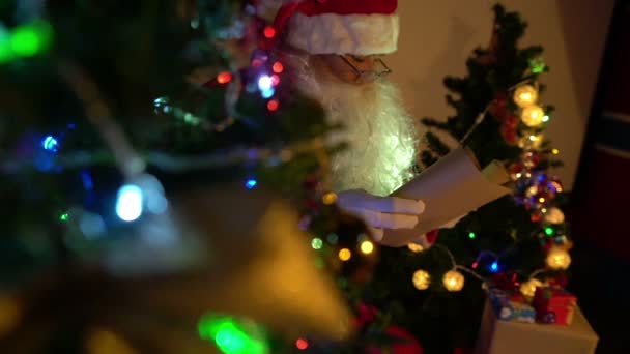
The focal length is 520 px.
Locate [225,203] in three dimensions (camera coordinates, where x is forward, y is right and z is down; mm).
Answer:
(408, -70, 21)

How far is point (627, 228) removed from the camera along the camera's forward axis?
2.06 meters

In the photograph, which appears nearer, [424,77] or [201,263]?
[201,263]

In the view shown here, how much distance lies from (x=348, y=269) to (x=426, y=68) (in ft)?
4.66

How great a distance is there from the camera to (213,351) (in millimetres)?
386

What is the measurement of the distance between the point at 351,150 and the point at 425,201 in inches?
9.9

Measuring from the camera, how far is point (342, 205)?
80 centimetres

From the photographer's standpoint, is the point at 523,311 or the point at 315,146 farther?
the point at 523,311

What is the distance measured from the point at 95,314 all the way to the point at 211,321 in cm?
8

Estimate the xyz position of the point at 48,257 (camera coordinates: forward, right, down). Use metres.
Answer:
(0.36, -0.18, 0.05)

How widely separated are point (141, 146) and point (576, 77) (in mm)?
2192

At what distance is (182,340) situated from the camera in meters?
0.38

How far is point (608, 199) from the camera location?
7.03 ft

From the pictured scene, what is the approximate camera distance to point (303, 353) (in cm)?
42

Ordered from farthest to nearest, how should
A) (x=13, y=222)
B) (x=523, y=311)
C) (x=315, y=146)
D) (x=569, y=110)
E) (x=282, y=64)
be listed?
(x=569, y=110) > (x=523, y=311) > (x=282, y=64) > (x=315, y=146) > (x=13, y=222)

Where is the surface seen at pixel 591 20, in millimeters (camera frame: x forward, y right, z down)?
(2092, 1112, -632)

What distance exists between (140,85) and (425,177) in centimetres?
54

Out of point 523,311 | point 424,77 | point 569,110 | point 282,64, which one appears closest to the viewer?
point 282,64

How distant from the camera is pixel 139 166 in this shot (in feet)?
1.20

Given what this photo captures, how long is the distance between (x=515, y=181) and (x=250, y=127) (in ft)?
2.87

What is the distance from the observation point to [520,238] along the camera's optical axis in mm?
1190

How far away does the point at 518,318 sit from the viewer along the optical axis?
1115 millimetres

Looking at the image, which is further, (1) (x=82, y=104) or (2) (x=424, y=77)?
(2) (x=424, y=77)
